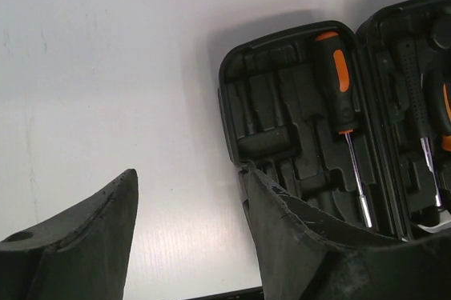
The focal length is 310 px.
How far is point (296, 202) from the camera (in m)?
0.102
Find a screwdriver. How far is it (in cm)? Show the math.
Position in the image: (334, 78)
Edges: (324, 33), (365, 225)
Size in the image = √((365 - 324)² + (225 - 33)²) = 196 px
Physical size ≈ 19.6 cm
Distance from the camera = focal length · physical size / size in the image = 310 · 19.6 / 196 = 31.0 cm
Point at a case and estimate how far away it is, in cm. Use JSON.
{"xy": [277, 117], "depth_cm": 29.6}
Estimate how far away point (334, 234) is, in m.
0.073
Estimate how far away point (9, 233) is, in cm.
28.7
